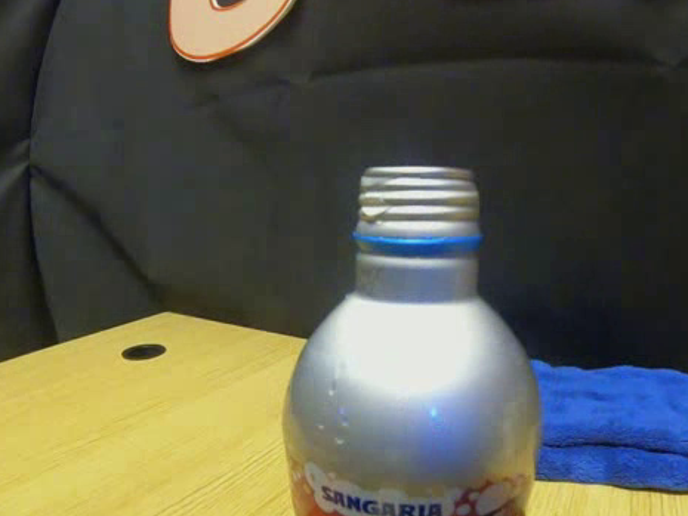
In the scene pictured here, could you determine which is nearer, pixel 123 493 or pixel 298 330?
pixel 123 493

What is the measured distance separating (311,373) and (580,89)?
321 mm

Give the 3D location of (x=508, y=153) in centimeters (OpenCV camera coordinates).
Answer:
(12.1, -9.5, 34.2)

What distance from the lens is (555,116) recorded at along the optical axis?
1.031 ft

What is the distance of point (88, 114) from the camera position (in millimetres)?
671

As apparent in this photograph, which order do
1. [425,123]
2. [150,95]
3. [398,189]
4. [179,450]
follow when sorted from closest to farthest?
[398,189]
[179,450]
[425,123]
[150,95]

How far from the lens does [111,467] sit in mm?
266

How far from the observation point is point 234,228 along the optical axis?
540 millimetres

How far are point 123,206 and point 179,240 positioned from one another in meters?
0.142

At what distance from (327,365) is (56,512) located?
0.847ft

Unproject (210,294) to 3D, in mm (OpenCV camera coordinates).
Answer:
(-173, 50, 601)

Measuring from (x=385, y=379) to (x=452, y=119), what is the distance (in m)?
0.329

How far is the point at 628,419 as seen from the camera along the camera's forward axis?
234 millimetres

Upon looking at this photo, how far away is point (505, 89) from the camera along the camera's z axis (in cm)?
32.9

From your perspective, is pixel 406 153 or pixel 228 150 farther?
pixel 228 150

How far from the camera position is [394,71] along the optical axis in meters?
0.375

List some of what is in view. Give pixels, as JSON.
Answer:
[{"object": "water bottle", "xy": [412, 484]}]

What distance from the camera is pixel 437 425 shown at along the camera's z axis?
0.074 m
